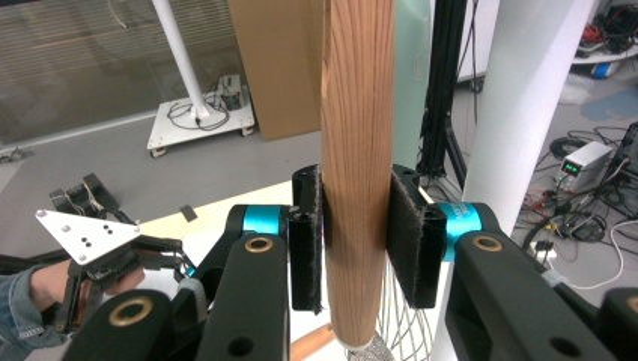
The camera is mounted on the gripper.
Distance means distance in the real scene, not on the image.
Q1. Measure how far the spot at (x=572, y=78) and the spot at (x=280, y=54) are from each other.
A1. ~190 centimetres.

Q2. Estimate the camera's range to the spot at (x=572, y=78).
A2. ~212 centimetres.

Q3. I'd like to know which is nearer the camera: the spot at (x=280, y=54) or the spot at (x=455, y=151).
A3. The spot at (x=455, y=151).

